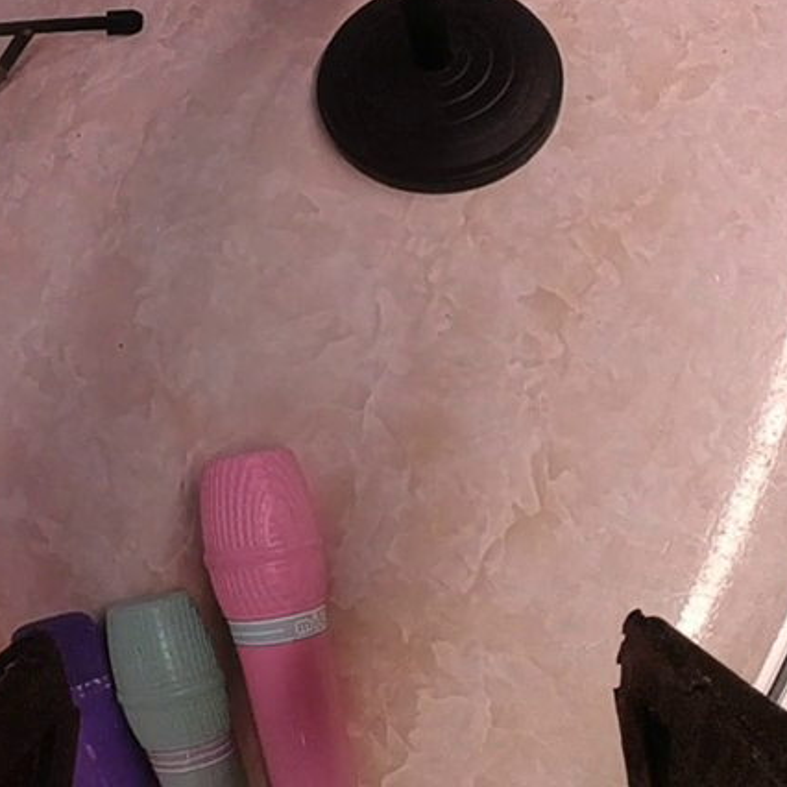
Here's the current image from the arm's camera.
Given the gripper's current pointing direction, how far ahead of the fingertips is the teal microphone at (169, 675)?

about 7.7 cm

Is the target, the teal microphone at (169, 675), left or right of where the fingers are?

left

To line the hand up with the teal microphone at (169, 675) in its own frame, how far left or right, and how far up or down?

left: 6.2 cm and down: 11.6 cm

